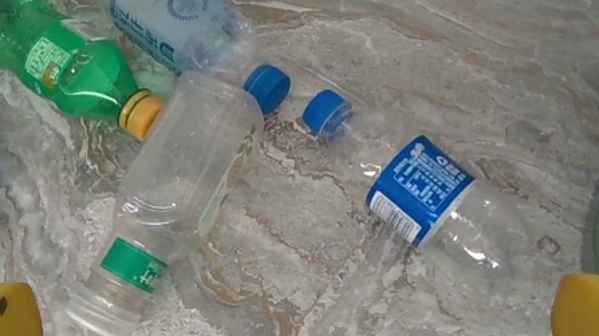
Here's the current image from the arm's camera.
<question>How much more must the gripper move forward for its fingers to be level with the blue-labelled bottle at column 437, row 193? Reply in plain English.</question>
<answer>Close to 17.7 centimeters.</answer>
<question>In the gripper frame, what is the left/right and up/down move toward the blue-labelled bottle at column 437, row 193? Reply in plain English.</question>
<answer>Shift 8.2 centimeters to the right and 9.9 centimeters down.</answer>
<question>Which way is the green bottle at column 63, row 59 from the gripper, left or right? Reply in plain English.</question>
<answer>Left, that's it.</answer>
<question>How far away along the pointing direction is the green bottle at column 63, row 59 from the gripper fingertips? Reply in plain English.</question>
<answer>The green bottle at column 63, row 59 is 25.5 centimeters ahead.</answer>
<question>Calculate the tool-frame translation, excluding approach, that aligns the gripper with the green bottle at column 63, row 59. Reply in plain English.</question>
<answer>The in-plane displacement from the gripper axis to the green bottle at column 63, row 59 amounts to 15.0 centimeters to the left and 4.7 centimeters down.</answer>
